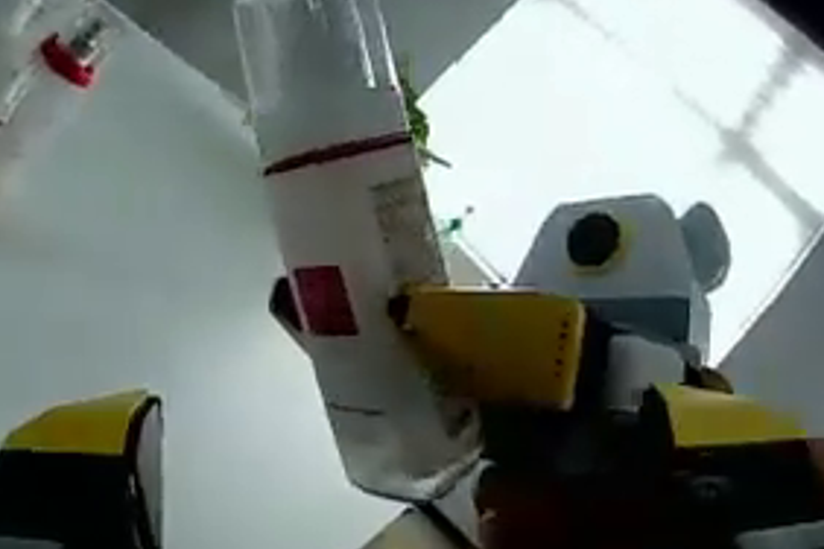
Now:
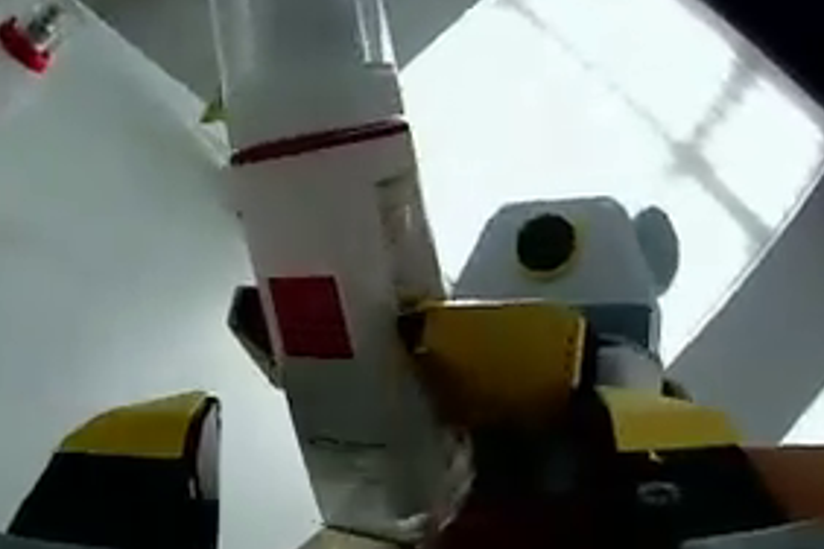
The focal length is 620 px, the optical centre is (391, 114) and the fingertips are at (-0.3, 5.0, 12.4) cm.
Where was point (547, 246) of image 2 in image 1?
[594, 244]
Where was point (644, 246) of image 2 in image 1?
[688, 241]
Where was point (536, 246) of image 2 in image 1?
[583, 244]
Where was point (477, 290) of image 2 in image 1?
[523, 285]
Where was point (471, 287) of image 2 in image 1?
[521, 283]
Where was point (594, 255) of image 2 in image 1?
[639, 251]
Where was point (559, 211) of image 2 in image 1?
[607, 209]
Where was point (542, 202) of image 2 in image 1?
[591, 202]
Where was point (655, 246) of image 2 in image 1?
[701, 241]
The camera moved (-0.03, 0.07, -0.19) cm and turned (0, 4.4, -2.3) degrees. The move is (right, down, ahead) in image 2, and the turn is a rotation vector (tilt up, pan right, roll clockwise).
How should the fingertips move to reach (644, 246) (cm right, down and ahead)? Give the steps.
In image 1: (688, 241)
Lens distortion: too large to triangulate
Estimated depth ≈ 21.4 cm
Right of the camera ≈ 9.4 cm
Down from the camera ≈ 4.9 cm
Offset = (right, down, depth) − fingertips = (9.4, 4.9, 21.4) − (-0.3, 5.0, 12.4) = (9.7, -0.1, 9.0) cm
Would the fingertips close on that exact spot? no
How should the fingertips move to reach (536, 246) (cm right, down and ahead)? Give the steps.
In image 1: (583, 244)
Lens distortion: small
Corrected for the turn = (583, 244) rotated by (0, -4.4, 2.3) degrees = (527, 248)
Shift in x = 527 − 536 = -9 px, too small to triangulate
Estimated depth ≈ 21.2 cm
Right of the camera ≈ 5.1 cm
Down from the camera ≈ 4.7 cm
Offset = (right, down, depth) − fingertips = (5.1, 4.7, 21.2) − (-0.3, 5.0, 12.4) = (5.4, -0.3, 8.8) cm
Would the fingertips close on that exact spot? no
